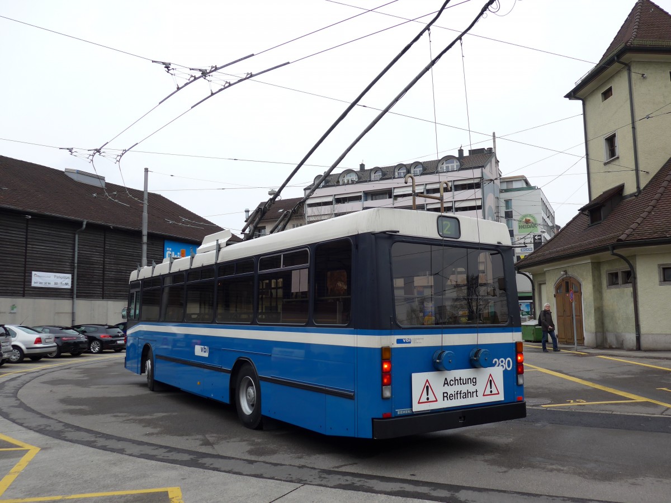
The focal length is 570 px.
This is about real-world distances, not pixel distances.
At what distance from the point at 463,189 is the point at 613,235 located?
48.5 meters

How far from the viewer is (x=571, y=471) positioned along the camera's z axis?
19.9 ft

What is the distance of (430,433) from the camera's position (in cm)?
827

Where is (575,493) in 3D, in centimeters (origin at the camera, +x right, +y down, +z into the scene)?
(222, 224, 529)

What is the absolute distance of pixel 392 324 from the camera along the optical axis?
625cm

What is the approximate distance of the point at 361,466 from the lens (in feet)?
21.0

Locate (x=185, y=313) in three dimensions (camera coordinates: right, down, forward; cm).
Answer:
(-293, 121, 1116)

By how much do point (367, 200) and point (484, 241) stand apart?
65.7m

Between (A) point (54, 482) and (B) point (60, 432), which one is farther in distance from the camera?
(B) point (60, 432)

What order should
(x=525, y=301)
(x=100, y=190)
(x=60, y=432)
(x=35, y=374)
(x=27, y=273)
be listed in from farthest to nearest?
1. (x=525, y=301)
2. (x=100, y=190)
3. (x=27, y=273)
4. (x=35, y=374)
5. (x=60, y=432)

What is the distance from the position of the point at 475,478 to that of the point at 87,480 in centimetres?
401

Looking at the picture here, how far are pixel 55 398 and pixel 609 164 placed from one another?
21503mm

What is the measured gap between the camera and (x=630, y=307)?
19609 millimetres

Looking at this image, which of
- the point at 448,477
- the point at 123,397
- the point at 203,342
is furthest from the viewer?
the point at 123,397

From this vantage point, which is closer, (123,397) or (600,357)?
(123,397)

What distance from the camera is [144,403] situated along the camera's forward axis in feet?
36.9

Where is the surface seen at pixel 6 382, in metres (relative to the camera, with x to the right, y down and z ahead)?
(-8.89, 3.53, 15.42)

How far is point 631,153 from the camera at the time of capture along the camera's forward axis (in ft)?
71.7

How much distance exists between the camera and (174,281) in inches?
470

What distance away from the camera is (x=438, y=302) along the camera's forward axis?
6.71 metres

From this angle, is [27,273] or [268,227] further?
[268,227]

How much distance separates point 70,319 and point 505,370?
3266cm

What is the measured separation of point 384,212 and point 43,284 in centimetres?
3206
